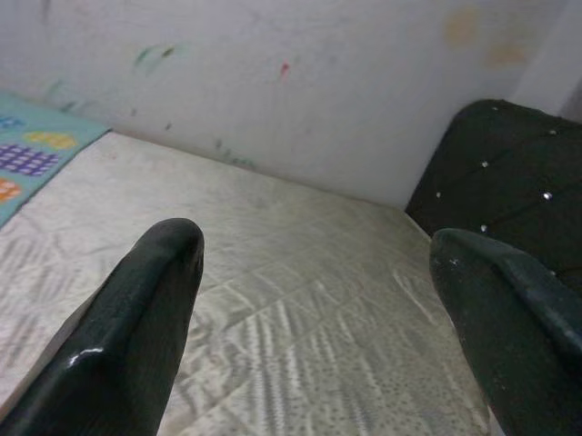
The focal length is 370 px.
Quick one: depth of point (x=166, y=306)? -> 7.5cm.
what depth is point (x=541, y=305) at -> 6.4cm.
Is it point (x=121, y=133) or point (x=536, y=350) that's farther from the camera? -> Point (x=121, y=133).
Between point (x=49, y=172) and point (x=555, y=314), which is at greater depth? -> Point (x=49, y=172).
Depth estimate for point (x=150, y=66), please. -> 116.0cm.
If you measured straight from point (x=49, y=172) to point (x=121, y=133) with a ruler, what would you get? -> 41.6cm.
